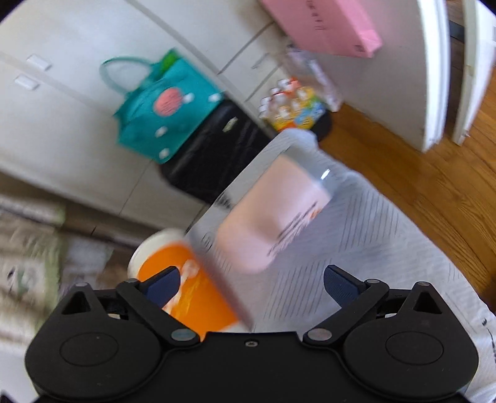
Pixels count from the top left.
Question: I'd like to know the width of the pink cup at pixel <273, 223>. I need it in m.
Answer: That'd be about 0.055 m.

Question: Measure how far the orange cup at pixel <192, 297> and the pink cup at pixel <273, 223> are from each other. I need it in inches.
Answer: About 3.9 in apart.

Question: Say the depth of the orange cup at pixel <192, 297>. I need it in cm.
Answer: Maybe 19.5 cm.

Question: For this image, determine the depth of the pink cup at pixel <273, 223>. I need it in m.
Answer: Estimated at 0.183 m.

